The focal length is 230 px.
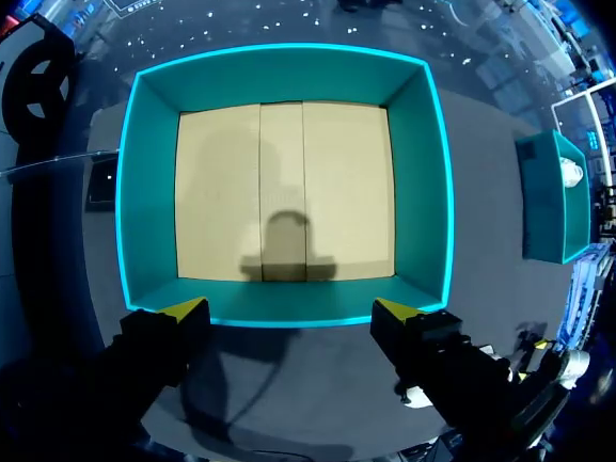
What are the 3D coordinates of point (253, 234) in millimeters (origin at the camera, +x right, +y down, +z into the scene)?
(-80, 5, 329)

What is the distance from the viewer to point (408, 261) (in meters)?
0.306

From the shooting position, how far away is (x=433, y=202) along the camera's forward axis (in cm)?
23.4

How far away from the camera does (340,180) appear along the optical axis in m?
0.333

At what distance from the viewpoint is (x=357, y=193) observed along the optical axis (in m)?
0.336

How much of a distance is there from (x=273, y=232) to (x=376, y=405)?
43.8cm

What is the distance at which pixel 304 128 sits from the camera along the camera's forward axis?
1.058ft

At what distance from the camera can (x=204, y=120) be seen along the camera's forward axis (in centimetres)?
30.9

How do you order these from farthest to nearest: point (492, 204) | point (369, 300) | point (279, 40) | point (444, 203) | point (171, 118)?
1. point (492, 204)
2. point (279, 40)
3. point (171, 118)
4. point (369, 300)
5. point (444, 203)

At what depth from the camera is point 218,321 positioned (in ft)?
0.650

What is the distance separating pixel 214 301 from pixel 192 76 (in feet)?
0.936

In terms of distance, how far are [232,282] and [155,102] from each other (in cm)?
29.2

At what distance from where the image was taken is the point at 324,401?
14.20 inches

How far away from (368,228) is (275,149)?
0.186 meters

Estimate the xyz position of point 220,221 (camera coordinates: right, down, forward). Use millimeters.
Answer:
(-132, -14, 325)

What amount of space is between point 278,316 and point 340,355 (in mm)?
214

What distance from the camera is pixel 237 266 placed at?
330mm

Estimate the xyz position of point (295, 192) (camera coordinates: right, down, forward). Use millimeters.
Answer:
(-19, -56, 329)

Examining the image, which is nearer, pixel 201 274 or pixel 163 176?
pixel 163 176

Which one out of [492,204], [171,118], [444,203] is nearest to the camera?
[444,203]

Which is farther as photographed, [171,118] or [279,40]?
[279,40]

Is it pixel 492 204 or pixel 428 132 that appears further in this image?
pixel 492 204

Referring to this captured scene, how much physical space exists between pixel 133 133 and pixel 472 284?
2.040ft
